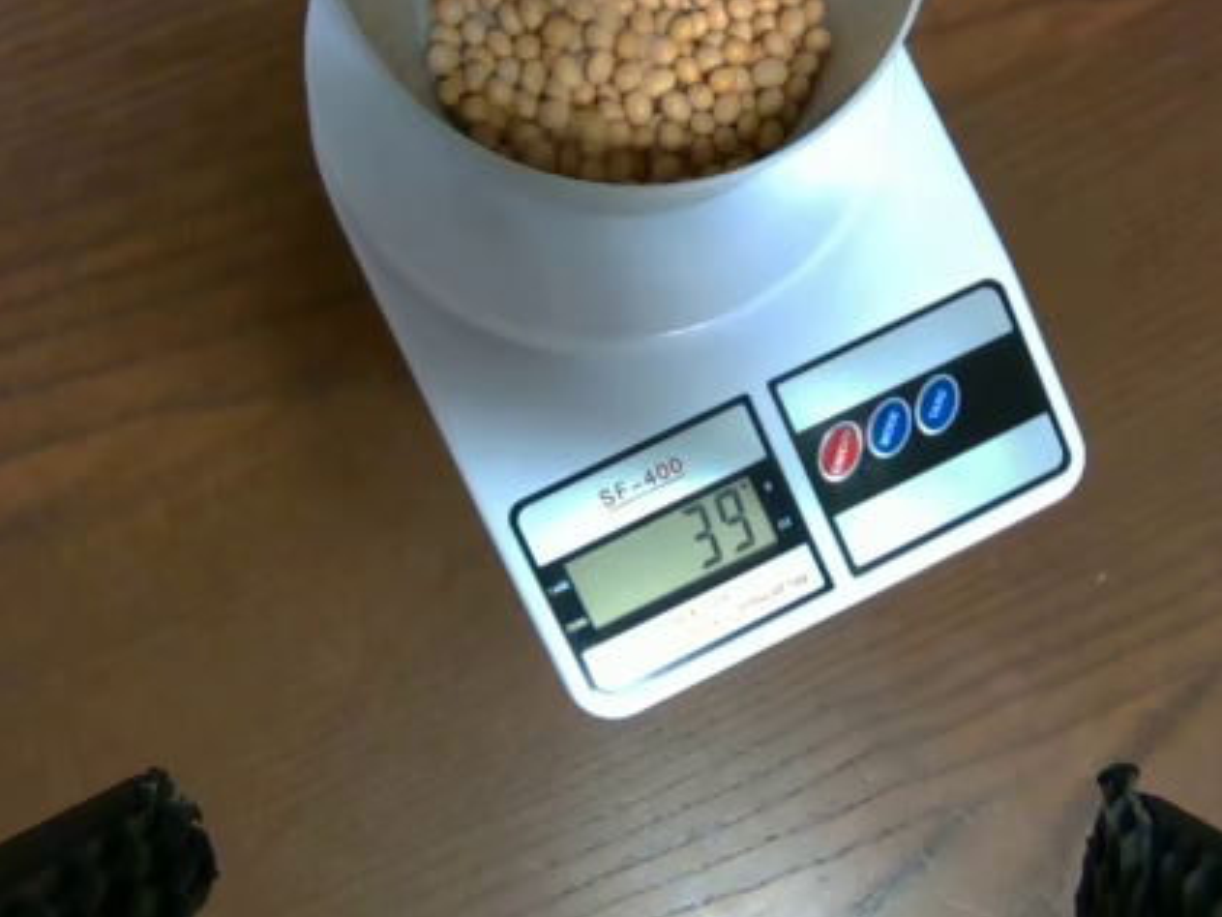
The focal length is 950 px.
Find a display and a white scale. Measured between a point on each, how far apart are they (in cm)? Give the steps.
Display: at (706, 535), depth ≈ 24.1 cm
White scale: at (744, 393), depth ≈ 24.0 cm
Gap across the image ≈ 3.7 cm
Depth gap = 24.1 − 24.0 = 0.1 cm
Distance = √(gap across the image² + depth gap²) = √(3.7² + 0.1²) = 3.7 cm
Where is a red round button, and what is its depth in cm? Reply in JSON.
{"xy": [840, 448], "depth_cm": 24.4}
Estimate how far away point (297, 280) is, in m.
0.26
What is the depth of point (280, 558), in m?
0.25
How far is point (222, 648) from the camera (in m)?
0.25
